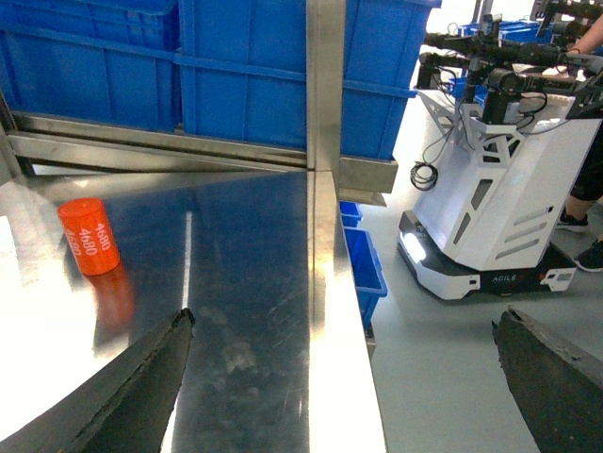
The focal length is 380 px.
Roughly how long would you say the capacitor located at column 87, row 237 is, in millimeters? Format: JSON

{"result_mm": 92}

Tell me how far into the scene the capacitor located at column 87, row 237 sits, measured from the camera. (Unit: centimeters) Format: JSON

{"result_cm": 42.7}

